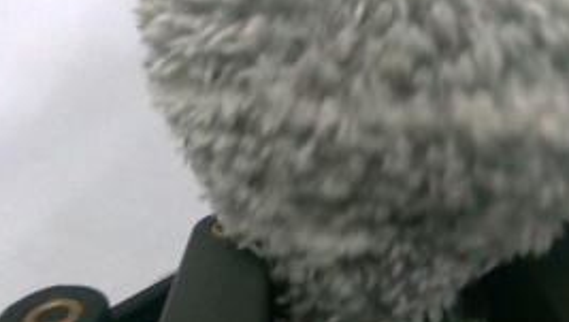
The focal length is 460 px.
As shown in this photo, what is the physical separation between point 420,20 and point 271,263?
0.042 m

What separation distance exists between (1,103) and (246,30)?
119mm

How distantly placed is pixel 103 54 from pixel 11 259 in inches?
2.71

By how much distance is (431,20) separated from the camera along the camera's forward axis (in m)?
0.059

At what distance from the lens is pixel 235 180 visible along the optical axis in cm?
7.1

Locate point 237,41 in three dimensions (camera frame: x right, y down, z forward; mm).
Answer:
(-6, -17, 67)

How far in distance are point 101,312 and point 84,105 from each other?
4.03 inches

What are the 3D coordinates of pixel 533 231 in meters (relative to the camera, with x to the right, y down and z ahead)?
(0.036, 0.010, 0.064)

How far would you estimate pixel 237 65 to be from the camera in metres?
0.067

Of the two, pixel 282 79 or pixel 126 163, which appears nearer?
pixel 282 79

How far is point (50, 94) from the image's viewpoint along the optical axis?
154 millimetres

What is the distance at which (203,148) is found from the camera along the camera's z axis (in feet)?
0.233

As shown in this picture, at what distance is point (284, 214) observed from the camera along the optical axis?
7.0 cm

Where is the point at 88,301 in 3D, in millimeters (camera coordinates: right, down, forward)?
(-27, 20, 67)

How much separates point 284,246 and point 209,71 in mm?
28

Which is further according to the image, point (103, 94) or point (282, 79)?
point (103, 94)

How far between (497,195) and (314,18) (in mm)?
35

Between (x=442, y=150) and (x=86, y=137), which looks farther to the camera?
(x=86, y=137)

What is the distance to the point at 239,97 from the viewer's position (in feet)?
0.222

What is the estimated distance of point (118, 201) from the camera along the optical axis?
14.1 centimetres

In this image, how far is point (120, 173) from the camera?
0.144m
